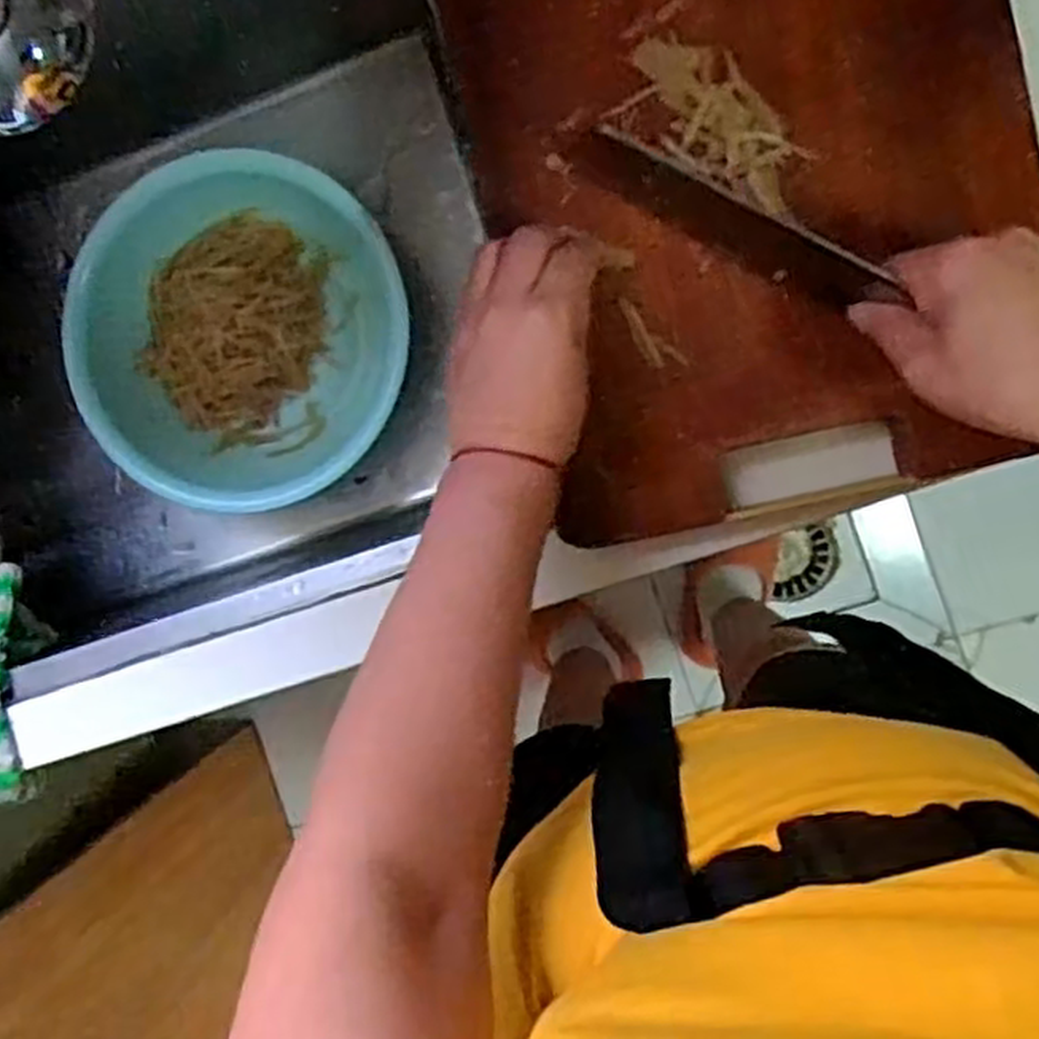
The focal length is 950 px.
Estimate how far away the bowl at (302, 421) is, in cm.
71.4
